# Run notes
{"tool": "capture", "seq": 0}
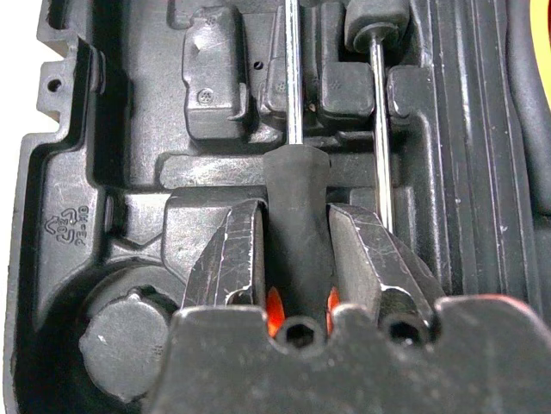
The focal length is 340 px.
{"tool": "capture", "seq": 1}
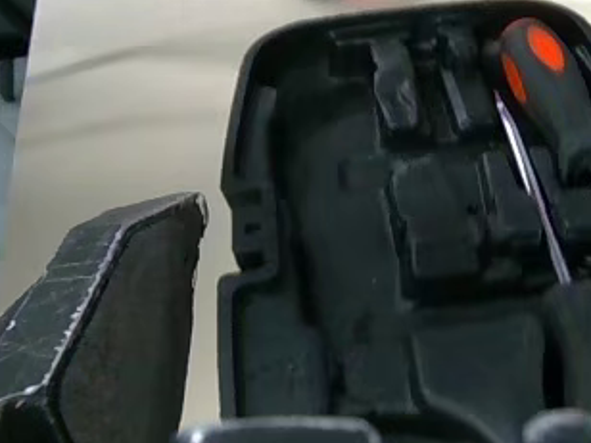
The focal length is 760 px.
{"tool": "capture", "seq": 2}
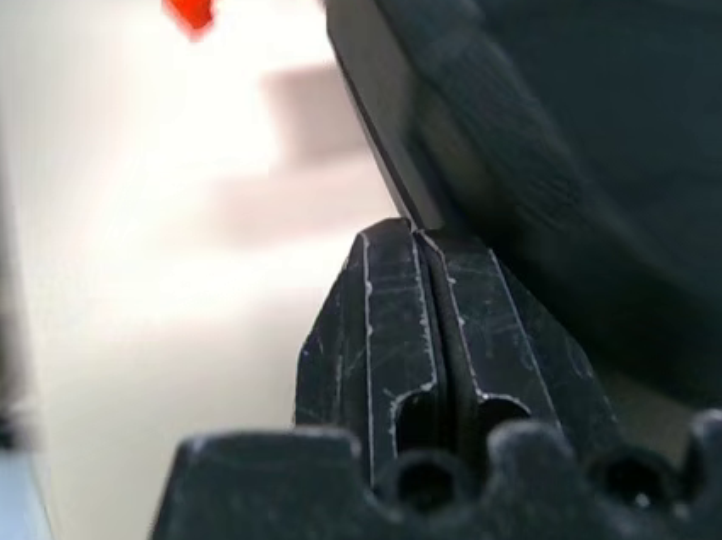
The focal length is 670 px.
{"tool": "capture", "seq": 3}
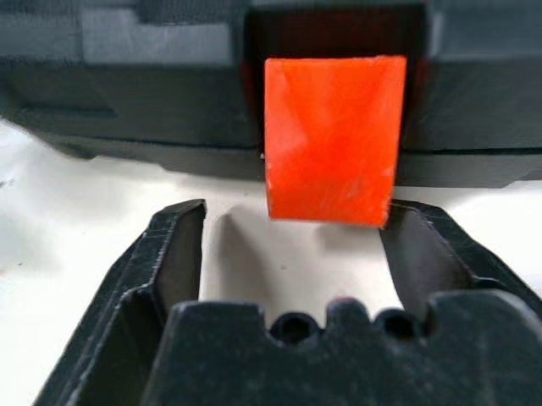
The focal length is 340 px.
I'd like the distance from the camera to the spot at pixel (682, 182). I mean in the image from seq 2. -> 9.1 cm or so.
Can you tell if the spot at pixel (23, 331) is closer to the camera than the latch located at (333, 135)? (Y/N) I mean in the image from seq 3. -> N
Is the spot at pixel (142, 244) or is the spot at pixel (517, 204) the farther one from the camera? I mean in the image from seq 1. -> That's the spot at pixel (517, 204).
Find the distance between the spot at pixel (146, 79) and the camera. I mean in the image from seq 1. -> The camera is 34.8 cm from the spot at pixel (146, 79).
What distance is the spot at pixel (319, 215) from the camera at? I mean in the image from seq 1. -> The spot at pixel (319, 215) sits about 25.7 cm away.
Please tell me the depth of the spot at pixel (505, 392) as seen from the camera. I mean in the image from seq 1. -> The depth is 18.7 cm.
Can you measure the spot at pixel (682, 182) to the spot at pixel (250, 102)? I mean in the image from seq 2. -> It comes to 11.2 cm.
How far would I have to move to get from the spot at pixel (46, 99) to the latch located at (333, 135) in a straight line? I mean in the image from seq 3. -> approx 8.1 cm
